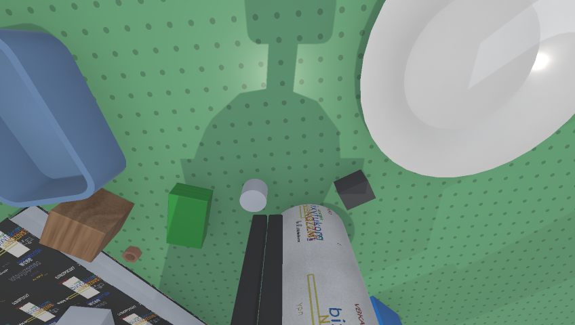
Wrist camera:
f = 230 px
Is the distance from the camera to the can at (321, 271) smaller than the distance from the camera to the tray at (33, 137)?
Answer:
Yep
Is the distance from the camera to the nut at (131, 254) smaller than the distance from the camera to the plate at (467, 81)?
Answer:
Nope
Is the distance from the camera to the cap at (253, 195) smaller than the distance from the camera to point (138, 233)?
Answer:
Yep
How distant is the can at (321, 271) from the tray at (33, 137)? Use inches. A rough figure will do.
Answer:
8 inches
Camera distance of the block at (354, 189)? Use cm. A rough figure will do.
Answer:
17 centimeters
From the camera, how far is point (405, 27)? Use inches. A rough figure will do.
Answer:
5 inches
